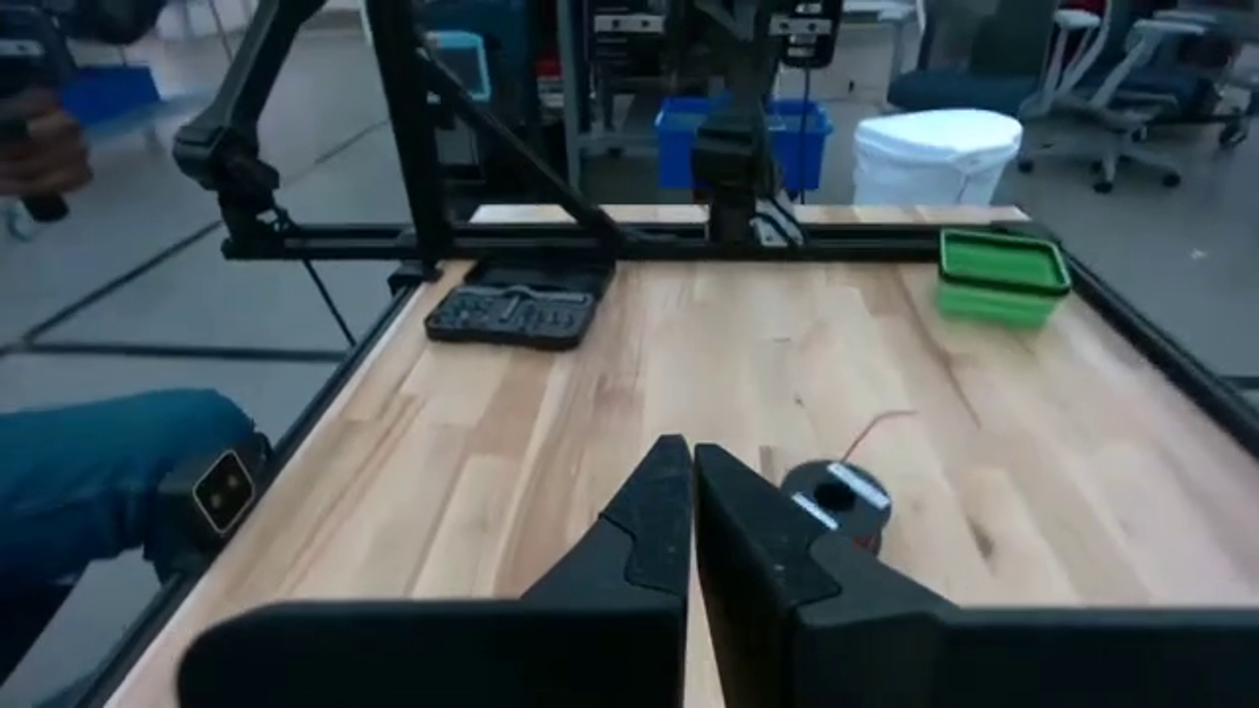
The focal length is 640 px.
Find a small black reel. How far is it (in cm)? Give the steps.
Location: (833, 488)
Endpoints: (796, 466), (883, 524)
Span in pixels = sqrt((883 - 796)^2 + (524 - 466)^2) = 105 px
Actual span ≈ 6.3 cm
Depth = focal length * actual span / span in pixels = 640 * 6.3 / 105 = 38.4 cm
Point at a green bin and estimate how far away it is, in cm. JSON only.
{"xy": [1033, 278], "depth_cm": 64.8}
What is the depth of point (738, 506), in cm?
8.0
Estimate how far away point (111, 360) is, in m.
2.00
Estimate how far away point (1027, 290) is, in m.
0.59
